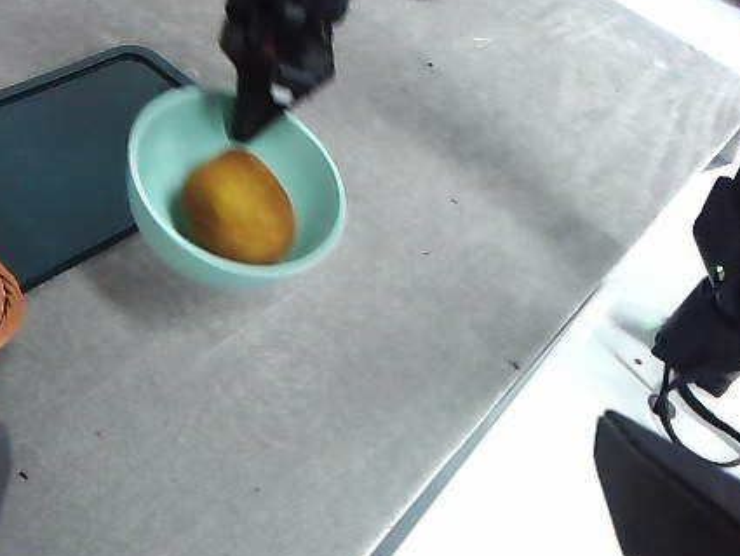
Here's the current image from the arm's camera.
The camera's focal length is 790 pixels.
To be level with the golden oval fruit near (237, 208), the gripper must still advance 0.349 meters.
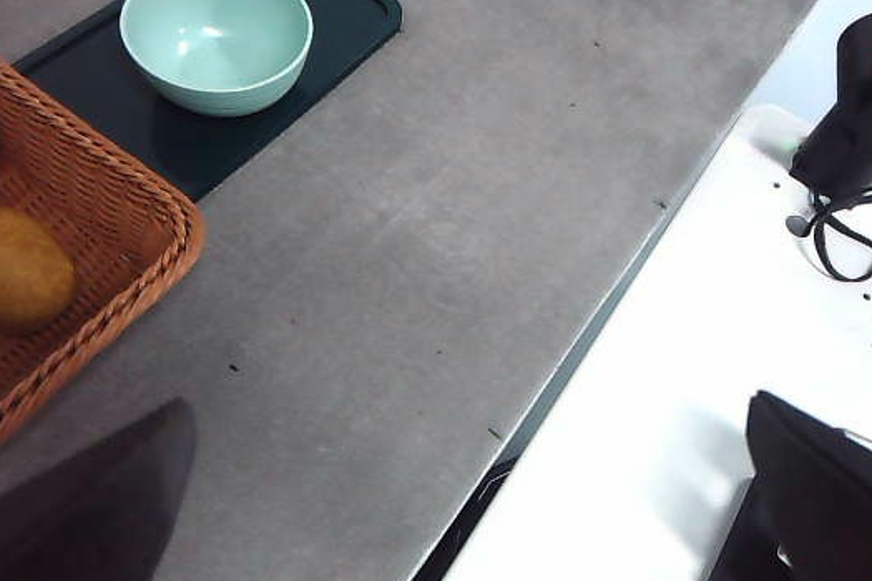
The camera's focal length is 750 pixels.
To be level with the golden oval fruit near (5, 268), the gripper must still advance 0.257 meters.
